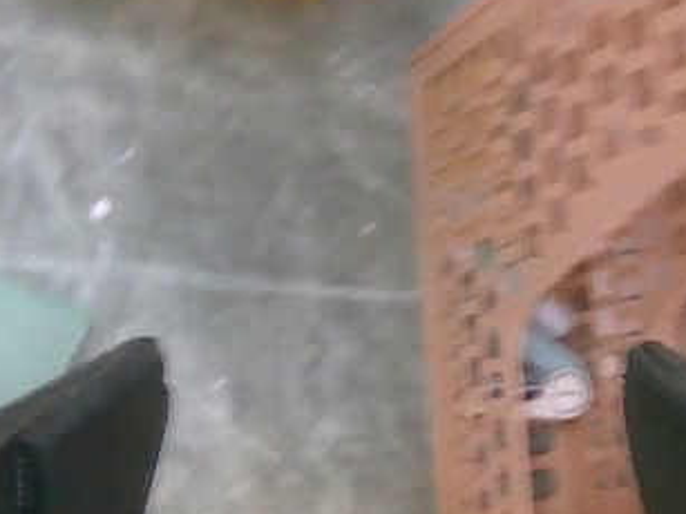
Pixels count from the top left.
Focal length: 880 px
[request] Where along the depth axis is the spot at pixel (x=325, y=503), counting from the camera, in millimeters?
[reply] 434
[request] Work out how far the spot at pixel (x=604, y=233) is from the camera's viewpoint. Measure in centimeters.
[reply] 31.0
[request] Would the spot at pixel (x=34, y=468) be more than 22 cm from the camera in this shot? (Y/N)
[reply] N
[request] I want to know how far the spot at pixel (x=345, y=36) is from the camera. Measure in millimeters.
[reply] 467
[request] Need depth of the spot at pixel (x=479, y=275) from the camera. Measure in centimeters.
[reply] 40.5
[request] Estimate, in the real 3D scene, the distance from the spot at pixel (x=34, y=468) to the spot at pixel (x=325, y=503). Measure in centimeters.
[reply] 34.3
